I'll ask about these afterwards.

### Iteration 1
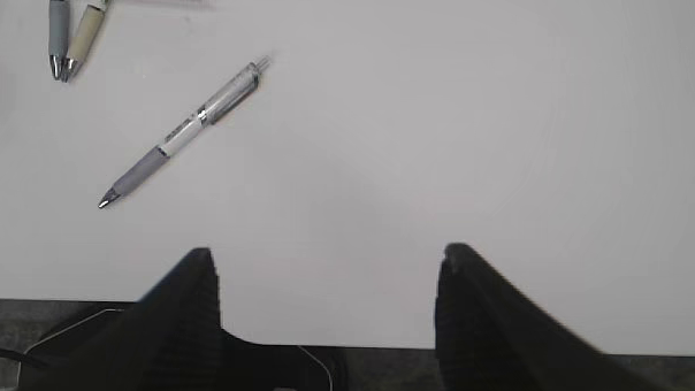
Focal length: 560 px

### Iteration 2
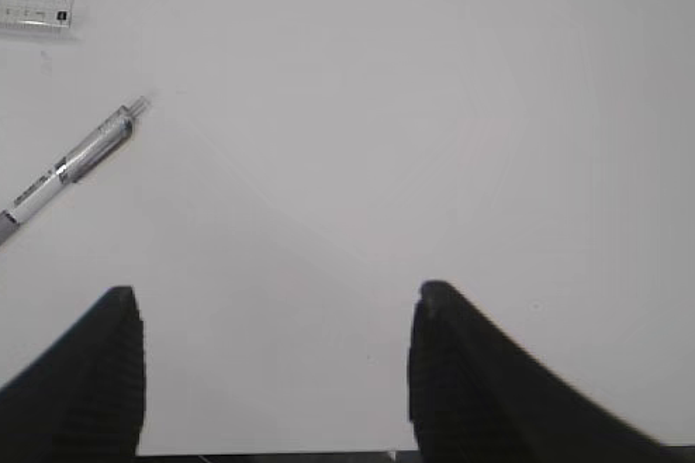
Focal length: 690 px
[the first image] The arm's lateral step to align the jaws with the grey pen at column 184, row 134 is 88 mm to the left.

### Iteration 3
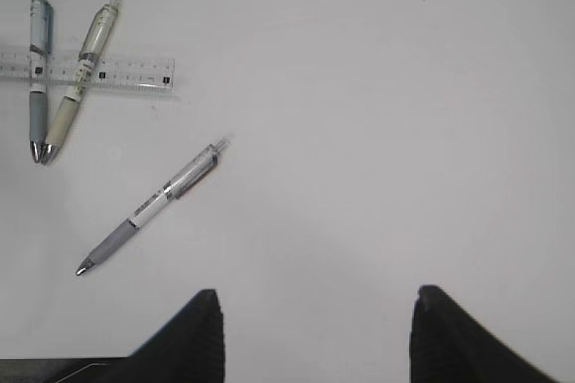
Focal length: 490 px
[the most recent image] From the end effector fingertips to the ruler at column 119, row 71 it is 334 mm.
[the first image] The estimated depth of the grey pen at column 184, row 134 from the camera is 376 mm.
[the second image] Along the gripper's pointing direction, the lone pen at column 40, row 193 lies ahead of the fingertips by 235 mm.
